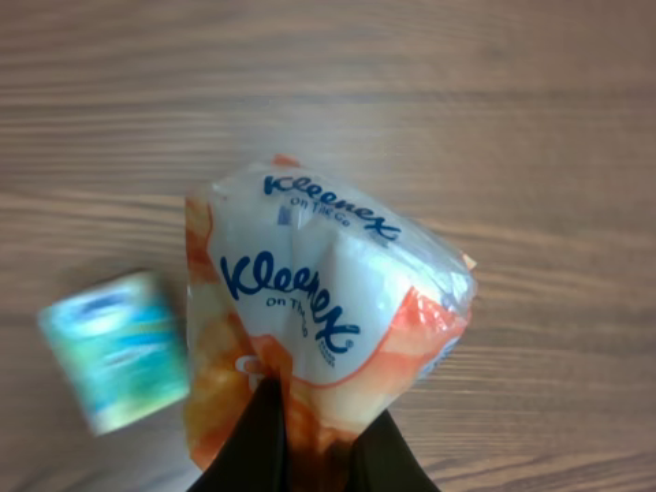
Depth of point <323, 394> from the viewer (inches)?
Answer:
2.8 inches
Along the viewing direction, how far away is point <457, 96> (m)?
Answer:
0.303 meters
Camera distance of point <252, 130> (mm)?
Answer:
275 millimeters
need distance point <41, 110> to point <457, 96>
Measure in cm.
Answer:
25.9 centimeters
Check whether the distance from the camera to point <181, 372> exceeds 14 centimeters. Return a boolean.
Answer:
true
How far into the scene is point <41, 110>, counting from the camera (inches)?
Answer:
9.8 inches
